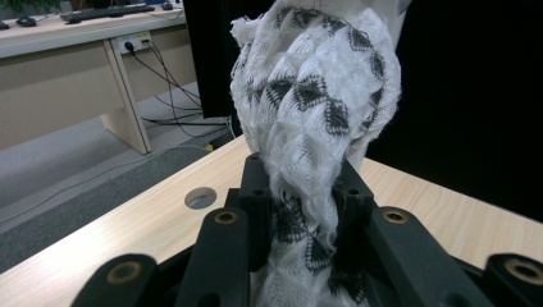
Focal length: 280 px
Q: Hey, which is nearer the camera, the white-and-black knitted cloth located at [316, 96] or the spot at [232, 134]?
A: The white-and-black knitted cloth located at [316, 96].
Q: Is it the spot at [64, 204] or the spot at [357, 251] that's closer to the camera?
A: The spot at [357, 251].
Q: What's the range from the camera to the spot at [304, 54] in millimetres?
A: 76 mm.
Q: If I drew a straight line from the spot at [357, 251] to the white-and-black knitted cloth located at [316, 96], how long would it be in millimetres?
A: 45 mm.
